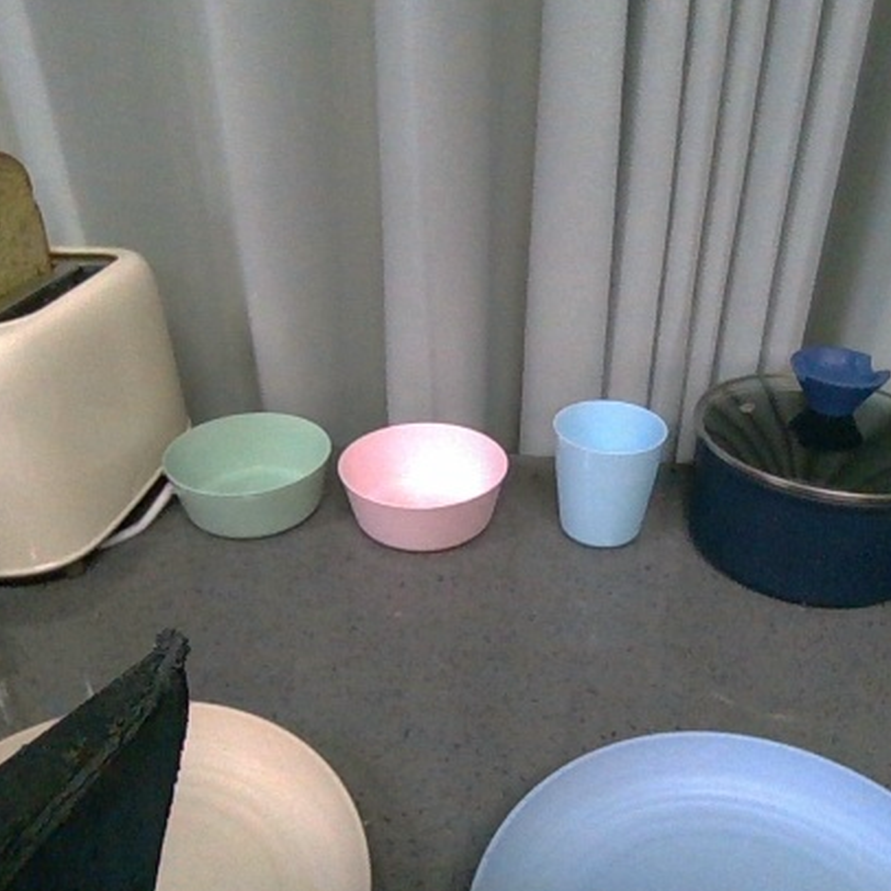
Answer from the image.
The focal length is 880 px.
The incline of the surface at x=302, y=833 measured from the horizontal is 34 degrees.
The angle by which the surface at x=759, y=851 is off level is 5 degrees.
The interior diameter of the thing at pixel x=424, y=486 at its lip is 105 mm.
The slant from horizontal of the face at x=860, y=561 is 85 degrees.
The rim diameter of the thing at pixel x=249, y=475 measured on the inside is 114 mm.
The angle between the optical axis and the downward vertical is 61 degrees.
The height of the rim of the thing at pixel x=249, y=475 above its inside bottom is 37 mm.
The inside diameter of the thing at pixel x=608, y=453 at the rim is 72 mm.
